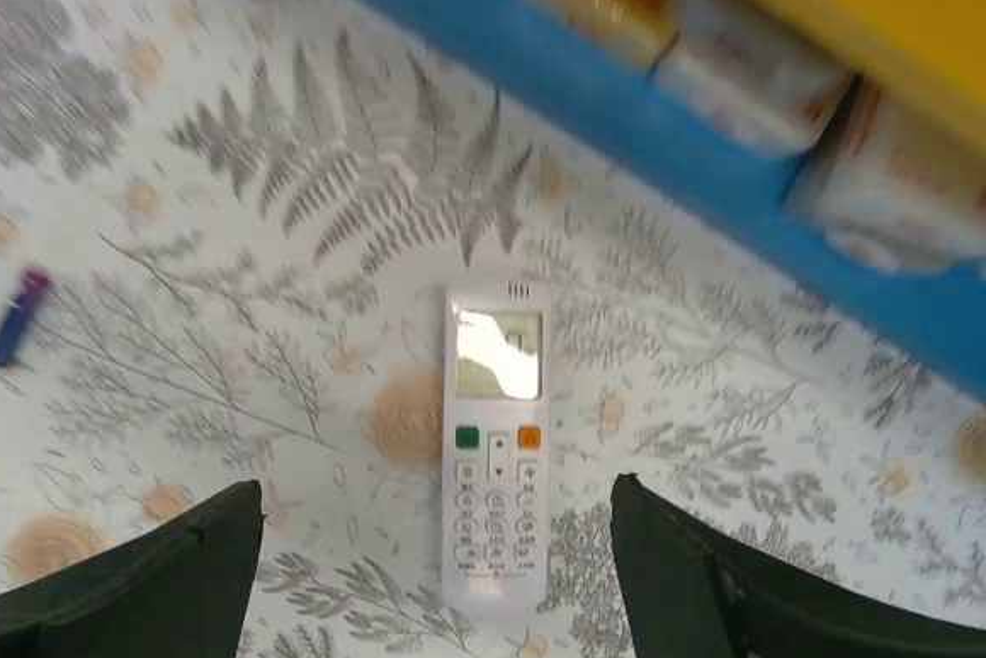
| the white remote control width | 44mm |
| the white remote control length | 141mm |
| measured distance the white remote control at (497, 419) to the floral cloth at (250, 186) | 147mm |
